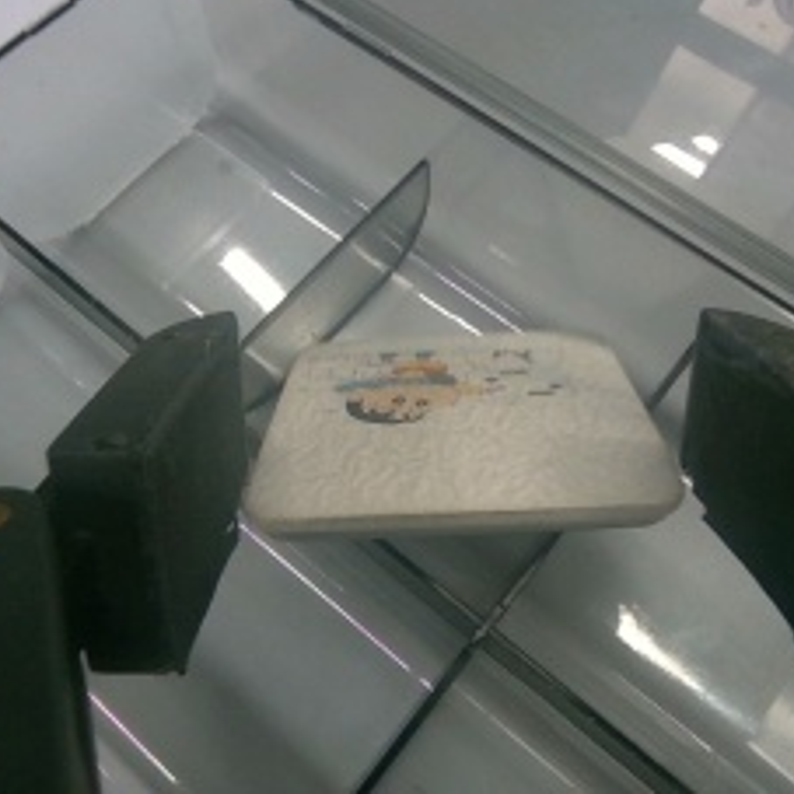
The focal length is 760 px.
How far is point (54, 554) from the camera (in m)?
0.07
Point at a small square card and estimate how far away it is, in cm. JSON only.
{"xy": [470, 435], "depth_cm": 9.7}
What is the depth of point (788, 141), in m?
0.18
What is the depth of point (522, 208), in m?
0.17
